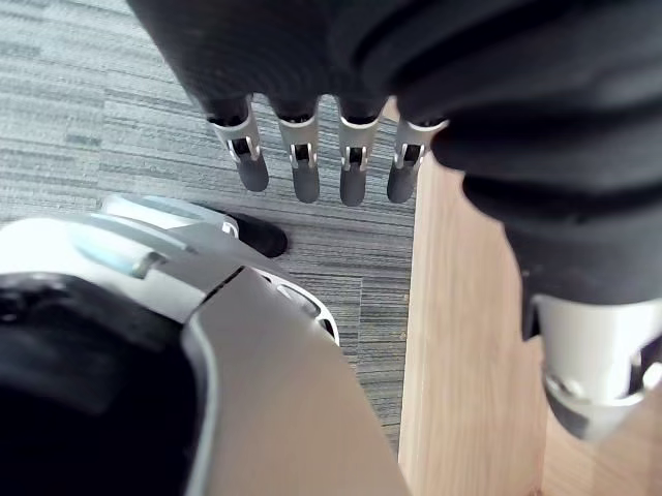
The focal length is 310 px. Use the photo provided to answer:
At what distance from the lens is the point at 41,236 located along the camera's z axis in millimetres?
94

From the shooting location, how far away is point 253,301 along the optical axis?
0.107 meters

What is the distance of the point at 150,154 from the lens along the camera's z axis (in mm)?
517

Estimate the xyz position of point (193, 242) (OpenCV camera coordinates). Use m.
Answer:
(-0.063, -0.006, 0.134)

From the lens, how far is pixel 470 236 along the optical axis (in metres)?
0.653

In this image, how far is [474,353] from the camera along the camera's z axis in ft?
2.176

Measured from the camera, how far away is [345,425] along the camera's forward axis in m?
0.090

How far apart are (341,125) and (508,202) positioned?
10.2cm

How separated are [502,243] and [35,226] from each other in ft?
2.400

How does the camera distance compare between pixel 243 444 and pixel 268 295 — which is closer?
pixel 243 444

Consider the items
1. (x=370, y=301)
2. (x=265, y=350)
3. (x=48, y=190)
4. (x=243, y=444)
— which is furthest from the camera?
(x=370, y=301)

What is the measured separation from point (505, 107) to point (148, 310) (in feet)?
0.324

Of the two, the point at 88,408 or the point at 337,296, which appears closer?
the point at 88,408

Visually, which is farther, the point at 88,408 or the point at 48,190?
the point at 48,190

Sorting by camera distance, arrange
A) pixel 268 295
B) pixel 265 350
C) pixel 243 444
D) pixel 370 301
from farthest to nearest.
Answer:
pixel 370 301 > pixel 268 295 > pixel 265 350 > pixel 243 444

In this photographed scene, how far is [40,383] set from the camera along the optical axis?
0.245ft

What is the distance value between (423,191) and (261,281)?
0.590 metres

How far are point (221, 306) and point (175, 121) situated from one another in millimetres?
553

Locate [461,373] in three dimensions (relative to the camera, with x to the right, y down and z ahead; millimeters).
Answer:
(252, 245, 655)

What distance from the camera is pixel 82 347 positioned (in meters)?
0.084

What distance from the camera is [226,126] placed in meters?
0.117

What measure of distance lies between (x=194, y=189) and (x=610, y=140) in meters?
0.587

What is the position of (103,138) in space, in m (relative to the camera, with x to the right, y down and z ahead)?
(-0.375, -0.185, 0.495)
